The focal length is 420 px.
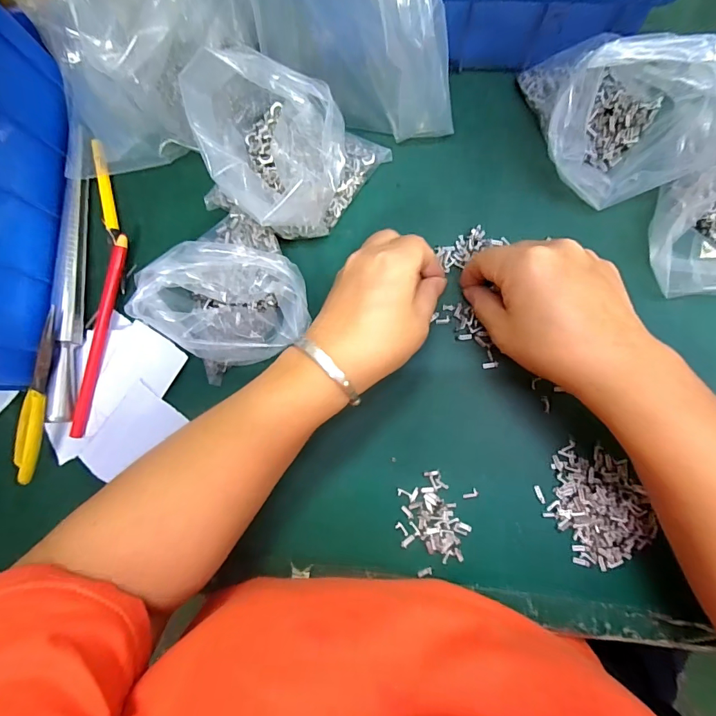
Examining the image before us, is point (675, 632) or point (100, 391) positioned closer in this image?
point (675, 632)

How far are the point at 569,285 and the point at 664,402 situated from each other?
0.073 metres

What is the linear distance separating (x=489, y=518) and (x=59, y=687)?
240mm

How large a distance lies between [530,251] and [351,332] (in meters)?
0.106

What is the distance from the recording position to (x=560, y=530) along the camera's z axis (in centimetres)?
28.0

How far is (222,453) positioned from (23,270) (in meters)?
0.233

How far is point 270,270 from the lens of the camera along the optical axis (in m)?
0.273

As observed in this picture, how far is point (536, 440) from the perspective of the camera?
0.288m

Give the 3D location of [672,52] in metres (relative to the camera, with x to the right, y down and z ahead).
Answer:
(0.167, -0.162, 0.221)

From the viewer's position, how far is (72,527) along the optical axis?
0.711 ft

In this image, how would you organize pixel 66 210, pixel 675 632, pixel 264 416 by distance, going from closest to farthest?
pixel 264 416 < pixel 675 632 < pixel 66 210

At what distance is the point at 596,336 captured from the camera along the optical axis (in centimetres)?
21.5

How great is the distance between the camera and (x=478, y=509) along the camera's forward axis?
0.287m

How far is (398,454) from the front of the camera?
29.8 centimetres

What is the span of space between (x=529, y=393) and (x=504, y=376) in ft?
0.067

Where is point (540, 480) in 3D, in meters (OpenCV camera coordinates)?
(0.125, 0.084, 0.285)

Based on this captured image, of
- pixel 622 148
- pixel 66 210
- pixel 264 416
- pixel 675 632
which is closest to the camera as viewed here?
pixel 264 416

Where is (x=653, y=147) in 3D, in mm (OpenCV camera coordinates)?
(195, -139, 275)

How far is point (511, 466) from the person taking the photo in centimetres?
28.8

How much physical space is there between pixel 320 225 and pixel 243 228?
57mm

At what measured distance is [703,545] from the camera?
0.206 m

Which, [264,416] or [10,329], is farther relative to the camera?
[10,329]

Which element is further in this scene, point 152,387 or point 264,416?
point 152,387
